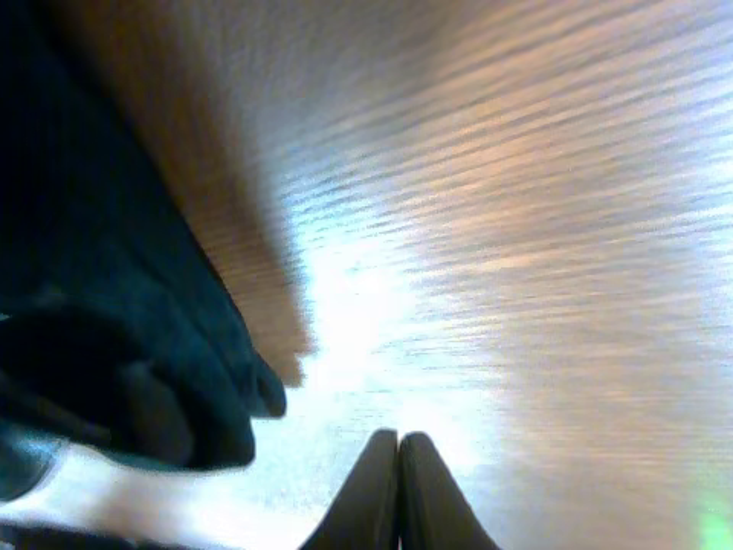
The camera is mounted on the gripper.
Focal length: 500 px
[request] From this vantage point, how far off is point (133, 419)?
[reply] 14.0 cm
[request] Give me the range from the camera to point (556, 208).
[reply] 8.2 cm
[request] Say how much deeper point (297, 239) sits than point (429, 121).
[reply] 2.7 cm
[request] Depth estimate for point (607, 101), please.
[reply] 6.8 cm
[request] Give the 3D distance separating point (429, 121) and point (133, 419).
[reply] 11.5 cm
